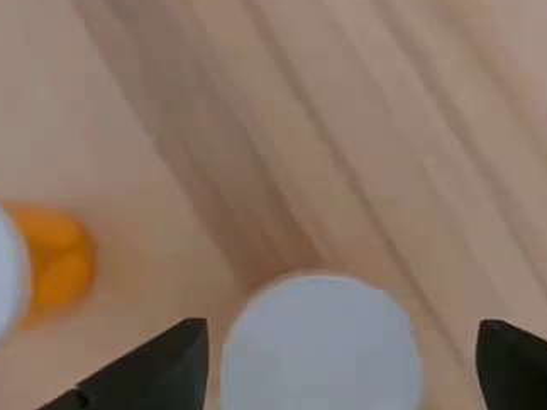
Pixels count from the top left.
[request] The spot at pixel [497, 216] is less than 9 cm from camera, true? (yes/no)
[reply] no
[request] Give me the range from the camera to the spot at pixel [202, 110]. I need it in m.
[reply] 0.192 m
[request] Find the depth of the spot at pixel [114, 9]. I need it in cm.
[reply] 19.4 cm
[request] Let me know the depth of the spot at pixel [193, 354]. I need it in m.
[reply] 0.092 m
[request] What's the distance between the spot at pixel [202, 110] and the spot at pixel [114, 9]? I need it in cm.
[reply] 4.5 cm
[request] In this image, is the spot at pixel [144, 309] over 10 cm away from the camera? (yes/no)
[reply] yes
